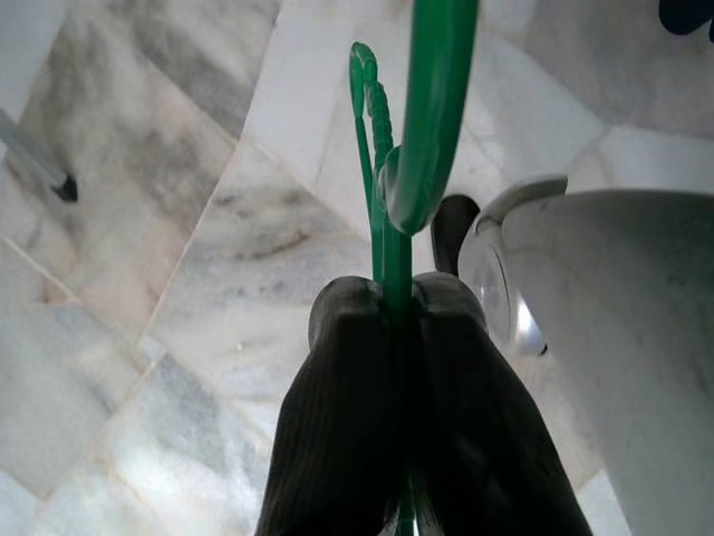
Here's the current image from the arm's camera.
closer: the surface at (x=212, y=82) or the surface at (x=401, y=202) = The surface at (x=401, y=202).
the surface at (x=29, y=255) / the marble floor seen at (x=144, y=278) distance = 7.3 in.
farther item, the surface at (x=529, y=345) vs the marble floor seen at (x=144, y=278) = The marble floor seen at (x=144, y=278).
the surface at (x=17, y=254) depth value = 26.9 in.
the surface at (x=283, y=153) depth estimate = 24.8 in.
the surface at (x=29, y=255) depth from viewpoint = 26.8 in.
the surface at (x=58, y=121) distance to camera = 25.8 in.
